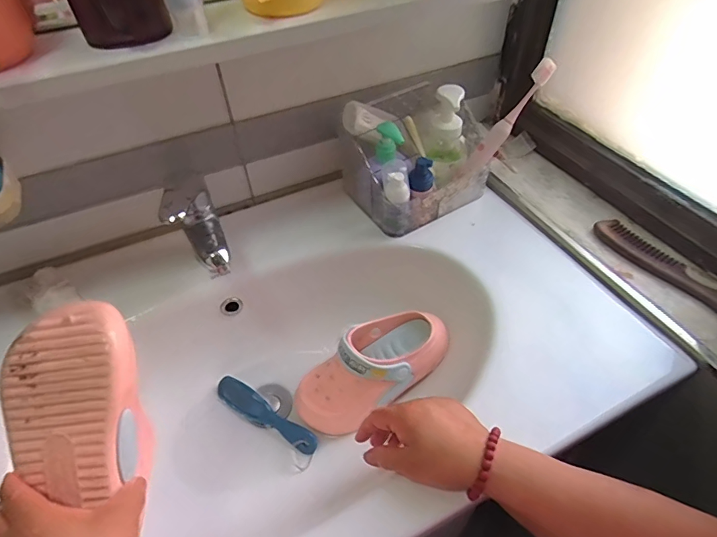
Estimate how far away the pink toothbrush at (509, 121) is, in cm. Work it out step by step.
Opposite edges: (552, 60), (469, 173)
Actual size across the view ≈ 19.5 cm
Apparent size = √((552 − 469)² + (173 − 60)²) = 140 px
Focal length ≈ 440 px
Depth = focal length × actual size / apparent size = 440 × 19.5 / 140 = 61.3 cm
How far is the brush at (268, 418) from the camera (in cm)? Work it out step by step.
Opposite edges: (218, 381), (315, 450)
Actual size across the view ≈ 15.9 cm
Apparent size = √((315 − 218)² + (450 − 381)²) = 119 px
Depth = focal length × actual size / apparent size = 440 × 15.9 / 119 = 58.8 cm
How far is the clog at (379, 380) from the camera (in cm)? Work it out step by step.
Opposite edges: (302, 421), (436, 316)
Actual size across the view ≈ 22.1 cm
Apparent size = √((436 − 302)² + (421 − 316)²) = 170 px
Depth = focal length × actual size / apparent size = 440 × 22.1 / 170 = 57.2 cm
